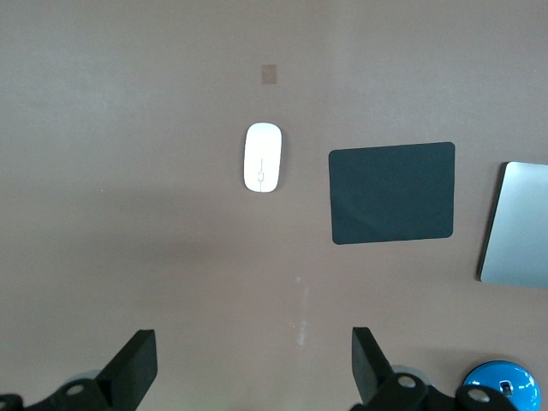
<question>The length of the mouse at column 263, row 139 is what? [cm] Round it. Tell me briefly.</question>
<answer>At full length, the mouse at column 263, row 139 measures close to 11 cm.</answer>
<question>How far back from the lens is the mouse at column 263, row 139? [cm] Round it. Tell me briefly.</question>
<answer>The mouse at column 263, row 139 has a depth from the camera of 54 cm.</answer>
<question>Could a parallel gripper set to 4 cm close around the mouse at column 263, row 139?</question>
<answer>No.</answer>
